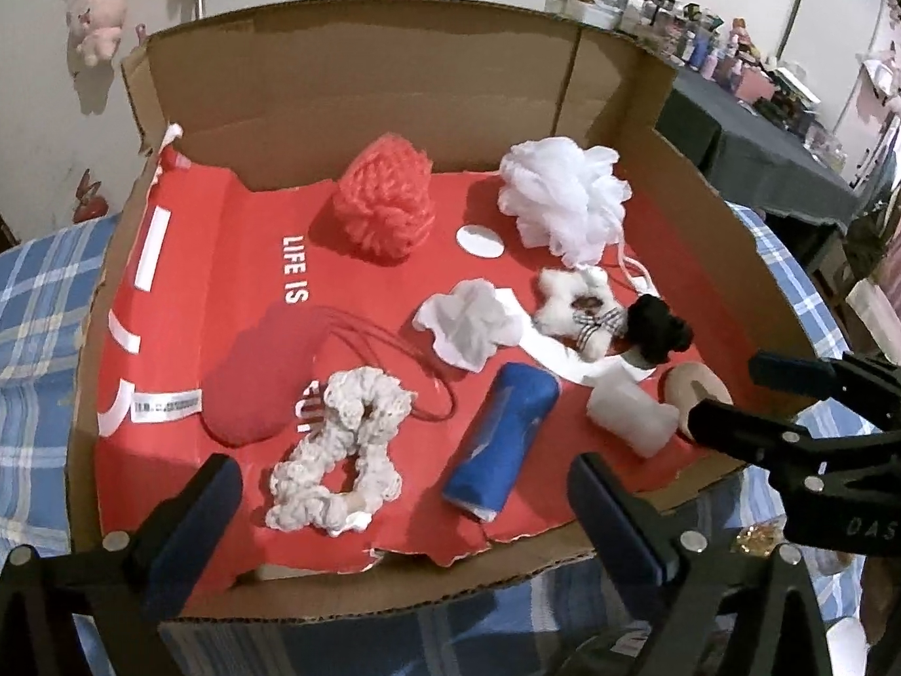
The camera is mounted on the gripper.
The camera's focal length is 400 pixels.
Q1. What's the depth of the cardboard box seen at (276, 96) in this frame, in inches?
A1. 8.3 inches.

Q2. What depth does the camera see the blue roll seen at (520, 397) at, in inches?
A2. 6.9 inches.

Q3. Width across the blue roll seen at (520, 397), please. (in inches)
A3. 0.9 inches.

